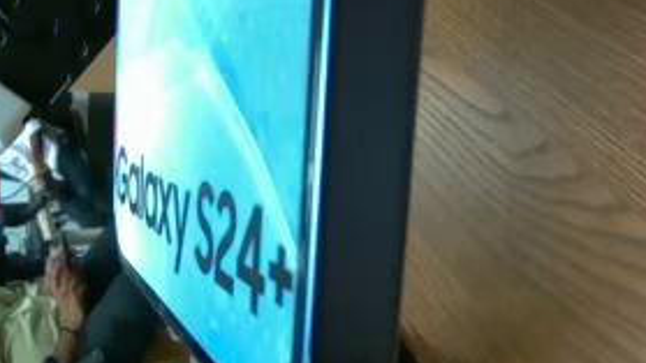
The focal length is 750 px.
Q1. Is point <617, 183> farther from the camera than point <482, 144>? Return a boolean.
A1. False

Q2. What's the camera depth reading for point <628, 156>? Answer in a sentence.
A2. Along the camera's viewing axis, point <628, 156> is 39.1 centimetres out.

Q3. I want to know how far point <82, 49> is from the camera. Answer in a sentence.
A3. The photo places point <82, 49> at a depth of 24.0 centimetres.

